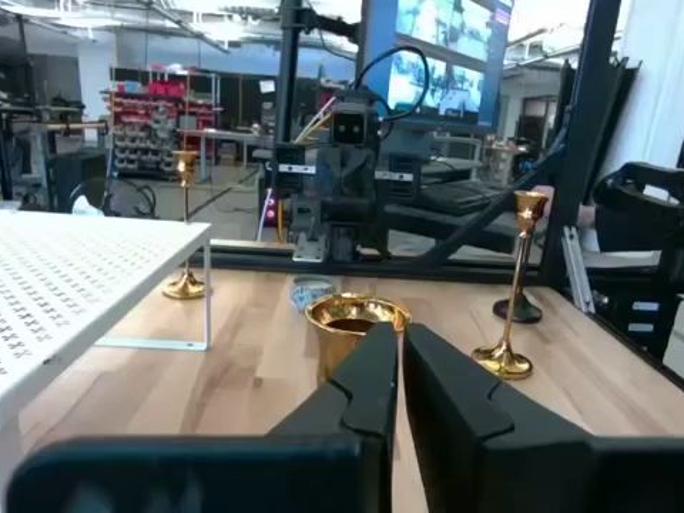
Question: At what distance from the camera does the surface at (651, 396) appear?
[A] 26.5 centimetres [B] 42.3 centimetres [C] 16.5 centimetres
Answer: [B] 42.3 centimetres

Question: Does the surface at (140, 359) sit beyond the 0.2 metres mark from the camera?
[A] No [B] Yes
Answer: [B] Yes

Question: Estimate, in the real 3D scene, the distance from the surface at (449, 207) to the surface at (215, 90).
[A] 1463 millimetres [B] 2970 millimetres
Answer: [B] 2970 millimetres

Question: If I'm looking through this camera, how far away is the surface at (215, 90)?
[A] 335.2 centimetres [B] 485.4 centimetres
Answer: [A] 335.2 centimetres

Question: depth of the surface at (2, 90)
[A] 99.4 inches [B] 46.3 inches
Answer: [A] 99.4 inches

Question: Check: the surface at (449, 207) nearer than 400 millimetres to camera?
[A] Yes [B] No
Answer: [B] No

